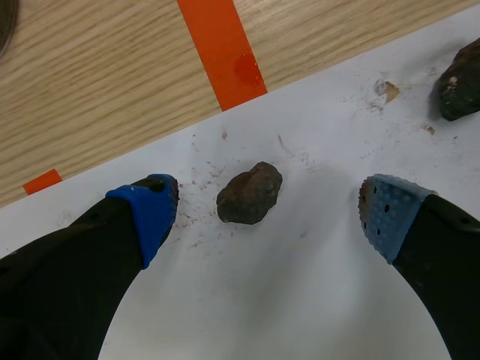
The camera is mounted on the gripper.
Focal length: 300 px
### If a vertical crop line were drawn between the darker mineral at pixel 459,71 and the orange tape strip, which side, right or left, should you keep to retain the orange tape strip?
Left.

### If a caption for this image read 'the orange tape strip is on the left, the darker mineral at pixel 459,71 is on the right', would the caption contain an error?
No.

